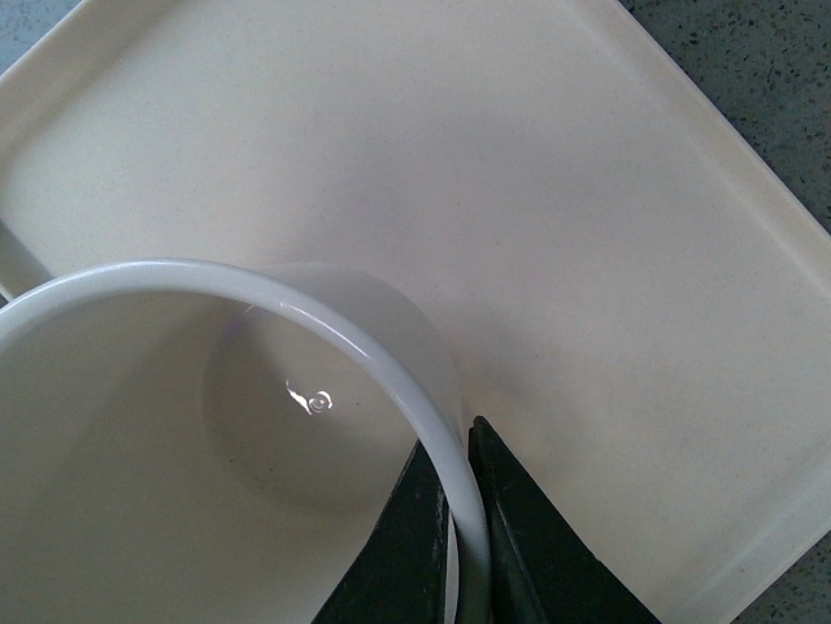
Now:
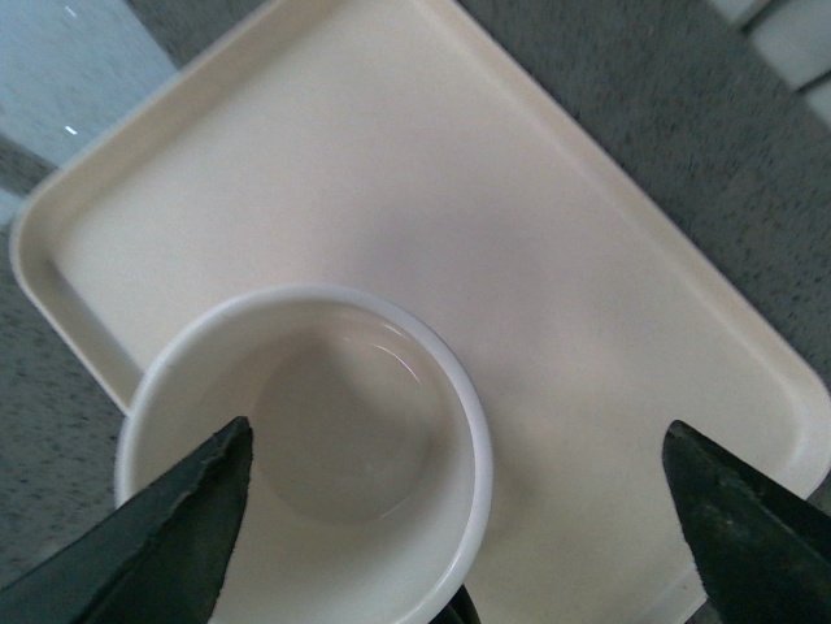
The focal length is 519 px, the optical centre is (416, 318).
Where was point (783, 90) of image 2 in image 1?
out of view
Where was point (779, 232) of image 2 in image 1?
out of view
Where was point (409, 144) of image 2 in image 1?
[423, 47]
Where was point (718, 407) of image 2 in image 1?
[789, 368]
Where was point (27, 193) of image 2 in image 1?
out of view
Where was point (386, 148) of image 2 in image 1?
[394, 52]
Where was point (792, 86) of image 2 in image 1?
out of view
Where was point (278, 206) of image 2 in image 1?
[261, 126]
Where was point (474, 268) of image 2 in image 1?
[504, 203]
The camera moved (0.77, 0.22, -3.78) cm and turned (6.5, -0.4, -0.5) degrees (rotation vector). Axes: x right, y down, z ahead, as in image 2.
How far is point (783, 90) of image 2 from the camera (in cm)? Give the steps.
In image 1: out of view, so can't triangulate
Depth by eye ≈ 24.3 cm
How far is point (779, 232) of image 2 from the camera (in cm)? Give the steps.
In image 1: out of view, so can't triangulate
Depth by eye ≈ 23.4 cm
